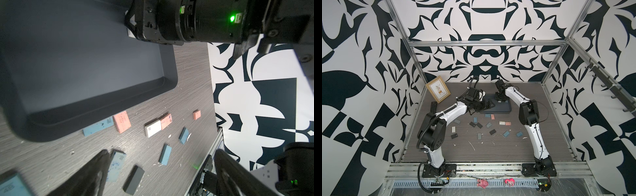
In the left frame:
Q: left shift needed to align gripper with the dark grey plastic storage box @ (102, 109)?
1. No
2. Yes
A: 2
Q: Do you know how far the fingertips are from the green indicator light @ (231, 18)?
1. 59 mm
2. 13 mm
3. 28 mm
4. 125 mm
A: 4
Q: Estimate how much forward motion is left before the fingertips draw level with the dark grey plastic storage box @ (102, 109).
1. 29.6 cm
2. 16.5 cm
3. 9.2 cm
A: 3
